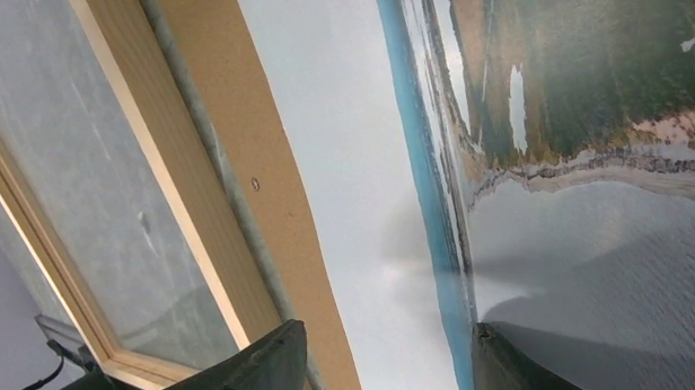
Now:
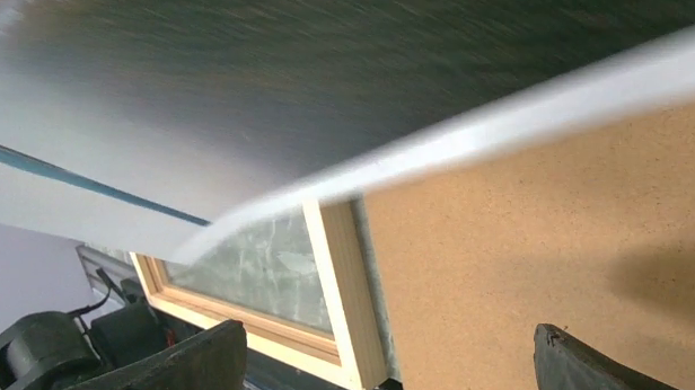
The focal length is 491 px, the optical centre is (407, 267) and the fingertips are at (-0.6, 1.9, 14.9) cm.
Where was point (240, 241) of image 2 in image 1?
[170, 303]
